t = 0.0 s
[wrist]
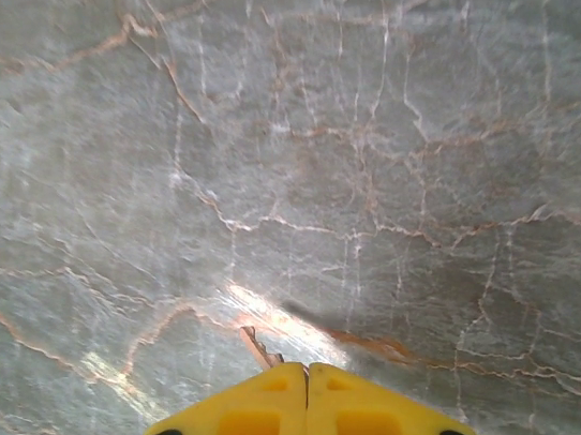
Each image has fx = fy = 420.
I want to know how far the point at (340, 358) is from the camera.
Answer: The point at (340, 358) sits about 0.115 m away.
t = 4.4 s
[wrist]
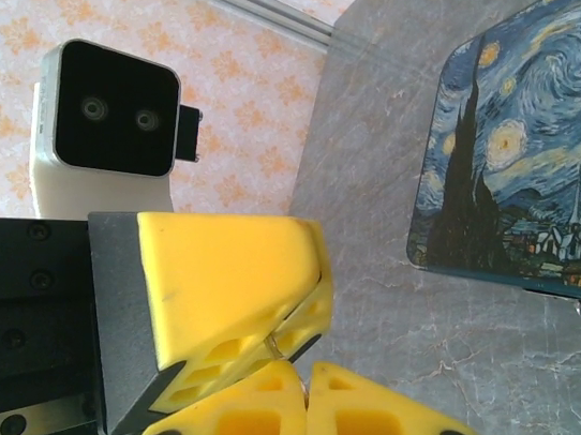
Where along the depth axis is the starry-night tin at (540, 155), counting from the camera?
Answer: 0.162 m, roughly.
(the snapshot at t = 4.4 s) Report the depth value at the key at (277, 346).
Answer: I'd say 0.100 m.
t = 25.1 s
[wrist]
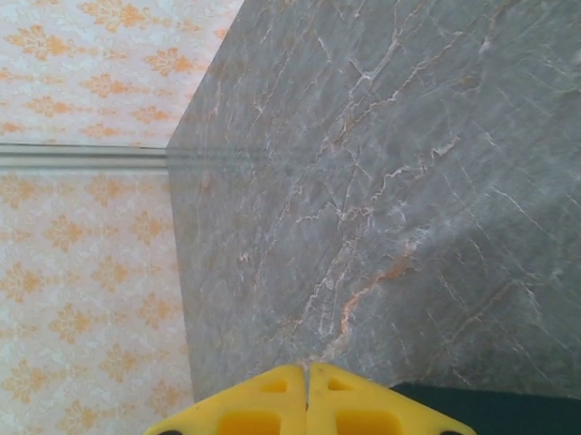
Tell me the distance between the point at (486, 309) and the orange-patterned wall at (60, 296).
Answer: Close to 0.654 m.
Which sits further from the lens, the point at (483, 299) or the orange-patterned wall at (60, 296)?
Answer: The orange-patterned wall at (60, 296) sits farther back.
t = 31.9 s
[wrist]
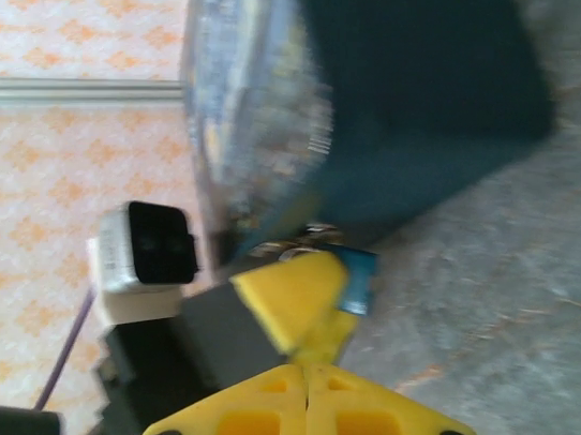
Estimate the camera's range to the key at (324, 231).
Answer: Roughly 0.163 m from the viewpoint.
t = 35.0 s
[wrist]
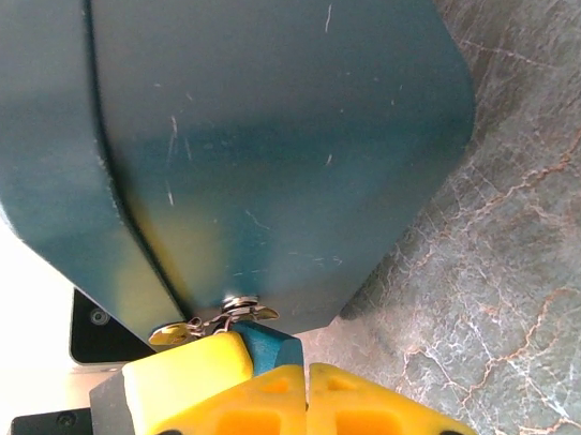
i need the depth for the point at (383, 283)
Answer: That's 0.169 m.
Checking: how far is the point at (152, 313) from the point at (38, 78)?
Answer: Around 0.065 m.
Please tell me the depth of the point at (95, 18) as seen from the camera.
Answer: I'd say 0.067 m.
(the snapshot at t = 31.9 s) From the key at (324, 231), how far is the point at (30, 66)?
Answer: It's about 0.780 m.
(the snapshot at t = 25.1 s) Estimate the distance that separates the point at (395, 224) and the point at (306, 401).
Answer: 0.152 m or so.
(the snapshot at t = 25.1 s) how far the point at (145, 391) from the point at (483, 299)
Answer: ~0.640 m
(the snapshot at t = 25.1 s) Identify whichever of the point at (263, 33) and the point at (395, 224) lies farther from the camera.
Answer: The point at (263, 33).
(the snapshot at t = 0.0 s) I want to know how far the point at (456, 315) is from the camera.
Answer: Close to 0.102 m.
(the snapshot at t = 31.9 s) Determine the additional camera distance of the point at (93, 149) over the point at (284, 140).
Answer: By about 0.682 m.
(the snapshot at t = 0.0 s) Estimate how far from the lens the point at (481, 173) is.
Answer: The camera is 0.098 m from the point at (481, 173).
